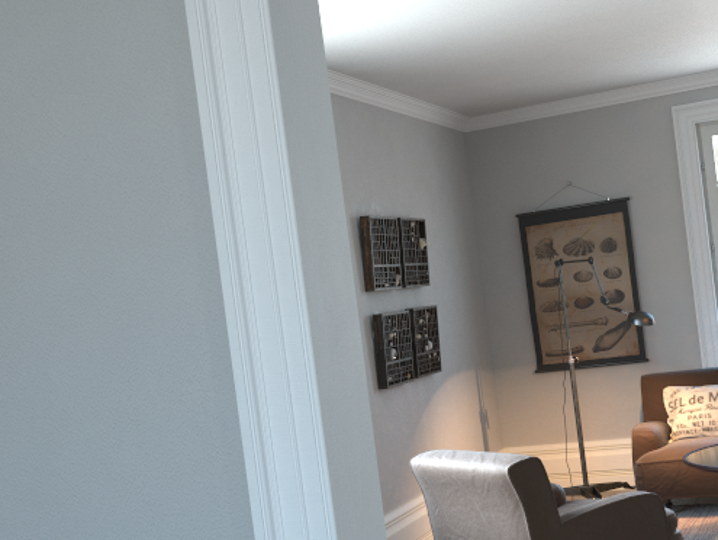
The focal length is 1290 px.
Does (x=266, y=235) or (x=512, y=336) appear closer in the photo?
(x=266, y=235)

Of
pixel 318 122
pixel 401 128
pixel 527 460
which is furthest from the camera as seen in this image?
pixel 401 128

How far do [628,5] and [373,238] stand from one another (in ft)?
5.93

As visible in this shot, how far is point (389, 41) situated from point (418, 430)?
2446 mm

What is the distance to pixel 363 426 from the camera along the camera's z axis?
2.22m

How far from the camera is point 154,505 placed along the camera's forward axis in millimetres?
2181

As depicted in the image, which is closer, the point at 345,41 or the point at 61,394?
the point at 61,394

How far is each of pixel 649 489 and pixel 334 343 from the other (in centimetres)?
598

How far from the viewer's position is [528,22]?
6372 millimetres

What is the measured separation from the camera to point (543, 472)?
526cm

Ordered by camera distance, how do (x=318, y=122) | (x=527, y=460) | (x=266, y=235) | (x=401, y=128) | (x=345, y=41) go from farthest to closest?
(x=401, y=128) → (x=345, y=41) → (x=527, y=460) → (x=318, y=122) → (x=266, y=235)

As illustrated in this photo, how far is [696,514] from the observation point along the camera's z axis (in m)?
7.72

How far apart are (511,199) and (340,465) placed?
7.37 meters

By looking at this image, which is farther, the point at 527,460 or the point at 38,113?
the point at 527,460

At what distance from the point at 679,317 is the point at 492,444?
1540mm

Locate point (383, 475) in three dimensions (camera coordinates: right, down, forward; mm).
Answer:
(135, 1123, 7007)

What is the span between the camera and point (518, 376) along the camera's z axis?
30.6ft

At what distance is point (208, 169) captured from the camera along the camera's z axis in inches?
82.1

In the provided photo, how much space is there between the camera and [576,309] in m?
9.14

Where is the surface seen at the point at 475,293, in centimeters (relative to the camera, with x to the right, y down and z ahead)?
(81, 17, 917)

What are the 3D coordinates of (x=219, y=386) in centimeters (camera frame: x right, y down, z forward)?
(-23, 19, 213)

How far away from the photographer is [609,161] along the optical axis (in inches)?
358

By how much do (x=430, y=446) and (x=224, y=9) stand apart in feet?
19.5
